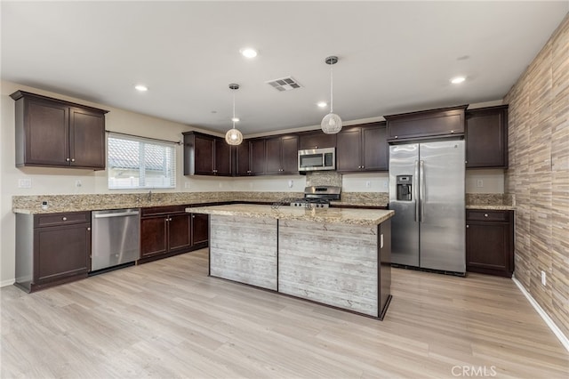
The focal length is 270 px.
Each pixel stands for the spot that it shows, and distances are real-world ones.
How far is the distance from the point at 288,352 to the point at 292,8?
2482mm

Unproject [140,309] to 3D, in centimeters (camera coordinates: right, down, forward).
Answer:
(-140, 117, 262)

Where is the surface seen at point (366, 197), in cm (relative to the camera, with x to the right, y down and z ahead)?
(155, 16, 505)

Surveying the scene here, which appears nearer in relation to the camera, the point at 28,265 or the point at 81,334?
the point at 81,334

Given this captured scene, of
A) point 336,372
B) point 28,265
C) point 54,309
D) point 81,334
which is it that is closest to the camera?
point 336,372

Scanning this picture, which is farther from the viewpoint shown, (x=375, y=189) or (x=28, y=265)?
(x=375, y=189)

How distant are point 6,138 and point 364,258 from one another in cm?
438

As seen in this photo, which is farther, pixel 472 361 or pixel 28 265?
pixel 28 265

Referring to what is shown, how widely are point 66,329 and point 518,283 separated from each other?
4.73m

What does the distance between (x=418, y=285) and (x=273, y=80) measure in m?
3.05

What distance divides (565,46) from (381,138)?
103 inches

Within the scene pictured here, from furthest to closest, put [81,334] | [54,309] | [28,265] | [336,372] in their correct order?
[28,265] → [54,309] → [81,334] → [336,372]

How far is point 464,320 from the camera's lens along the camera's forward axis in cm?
238

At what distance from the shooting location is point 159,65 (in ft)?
9.25

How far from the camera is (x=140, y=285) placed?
10.7 ft

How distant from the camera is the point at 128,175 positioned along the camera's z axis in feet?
14.8

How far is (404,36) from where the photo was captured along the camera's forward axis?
89.7 inches

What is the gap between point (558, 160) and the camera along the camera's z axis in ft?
7.09

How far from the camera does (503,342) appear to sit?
2.04 m

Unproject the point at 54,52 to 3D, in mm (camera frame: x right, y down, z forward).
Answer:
(-2183, -1296, 2545)

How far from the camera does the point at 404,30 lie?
7.18 feet

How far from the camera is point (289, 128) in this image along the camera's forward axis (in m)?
5.89

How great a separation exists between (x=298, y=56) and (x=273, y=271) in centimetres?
228
